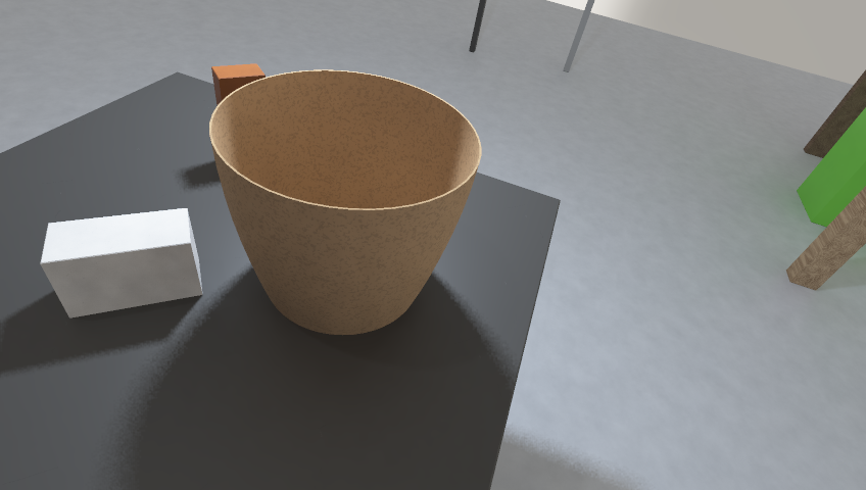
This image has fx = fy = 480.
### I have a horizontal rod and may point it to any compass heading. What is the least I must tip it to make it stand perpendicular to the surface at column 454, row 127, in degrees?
2

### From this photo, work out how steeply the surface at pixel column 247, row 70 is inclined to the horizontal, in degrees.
1

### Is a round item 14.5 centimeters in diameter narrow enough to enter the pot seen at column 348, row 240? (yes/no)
Yes

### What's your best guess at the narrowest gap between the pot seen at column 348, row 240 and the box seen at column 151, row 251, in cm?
4.4

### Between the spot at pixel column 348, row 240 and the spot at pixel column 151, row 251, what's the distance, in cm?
21.3

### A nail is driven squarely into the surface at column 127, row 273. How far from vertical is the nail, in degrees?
90

